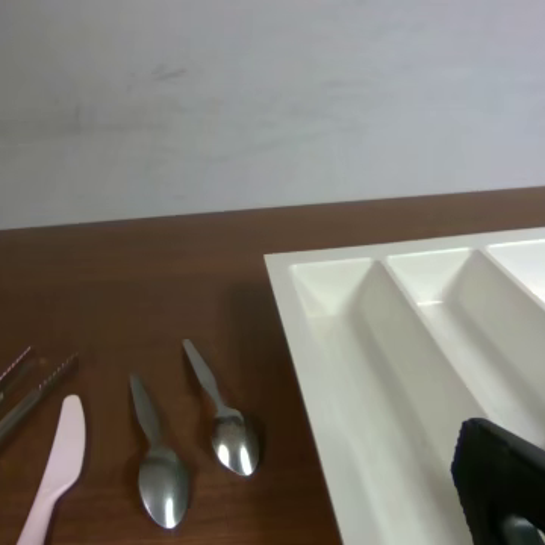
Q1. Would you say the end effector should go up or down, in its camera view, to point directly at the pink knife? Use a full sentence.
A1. In image space, the end effector points at the pink knife after moving down.

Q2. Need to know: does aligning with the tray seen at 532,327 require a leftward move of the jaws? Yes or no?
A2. no

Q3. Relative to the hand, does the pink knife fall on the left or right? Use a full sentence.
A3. With respect to the fingers, the pink knife is located on the left.

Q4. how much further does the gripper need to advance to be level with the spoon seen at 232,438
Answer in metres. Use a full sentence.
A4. Depth-wise, along the approach, the spoon seen at 232,438 lies in front of the fingers by 0.153 m.

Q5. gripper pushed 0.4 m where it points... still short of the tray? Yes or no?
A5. no

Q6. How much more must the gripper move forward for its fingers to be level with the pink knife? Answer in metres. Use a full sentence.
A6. The along-axis distance from the fingertips to the pink knife works out to 0.149 m.

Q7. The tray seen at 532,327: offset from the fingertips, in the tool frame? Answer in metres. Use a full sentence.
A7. The gripper should go 0.209 m right, 0.107 m down and 0.212 m forward.

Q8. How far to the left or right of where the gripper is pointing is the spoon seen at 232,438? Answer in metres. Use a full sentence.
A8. The lateral move that lines the hand up with the spoon seen at 232,438 is 0.004 m right.

